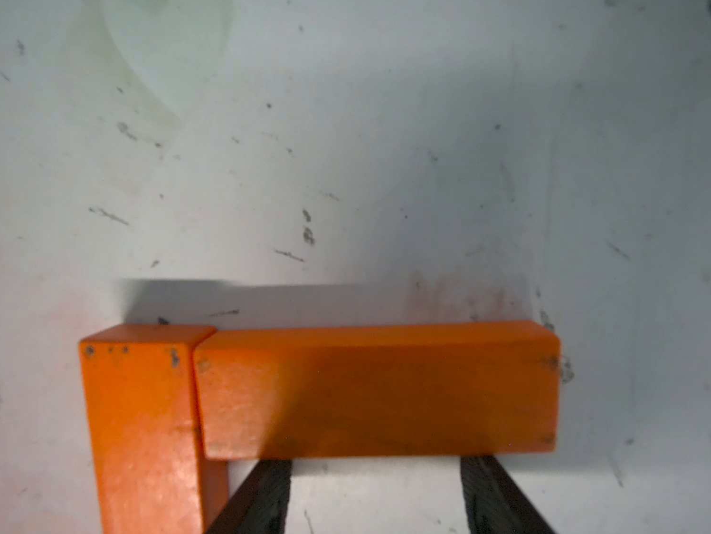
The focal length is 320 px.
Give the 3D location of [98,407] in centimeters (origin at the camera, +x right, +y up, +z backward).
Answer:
(-6.6, -3.4, -8.4)

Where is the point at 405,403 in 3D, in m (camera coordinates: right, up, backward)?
(0.012, -0.031, -0.077)

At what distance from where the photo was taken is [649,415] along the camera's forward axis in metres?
0.089

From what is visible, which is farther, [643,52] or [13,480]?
[13,480]

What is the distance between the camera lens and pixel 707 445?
89 mm

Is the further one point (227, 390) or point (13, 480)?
point (13, 480)

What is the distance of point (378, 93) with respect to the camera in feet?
0.276

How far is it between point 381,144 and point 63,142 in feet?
0.286

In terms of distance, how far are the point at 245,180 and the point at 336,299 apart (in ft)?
0.129

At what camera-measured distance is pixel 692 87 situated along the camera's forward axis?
7.9 cm

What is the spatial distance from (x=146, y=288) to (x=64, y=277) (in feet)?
0.080

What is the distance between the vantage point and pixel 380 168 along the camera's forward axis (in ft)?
0.283

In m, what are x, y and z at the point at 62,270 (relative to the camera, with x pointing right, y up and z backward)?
(-0.085, -0.001, -0.096)

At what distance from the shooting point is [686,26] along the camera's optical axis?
0.077m

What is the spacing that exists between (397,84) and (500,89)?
0.026m

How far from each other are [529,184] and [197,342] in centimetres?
9.6

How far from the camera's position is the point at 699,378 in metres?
0.087

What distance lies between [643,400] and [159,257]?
14.4 centimetres

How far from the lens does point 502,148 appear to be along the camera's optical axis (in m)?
0.084

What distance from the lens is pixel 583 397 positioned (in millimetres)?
90
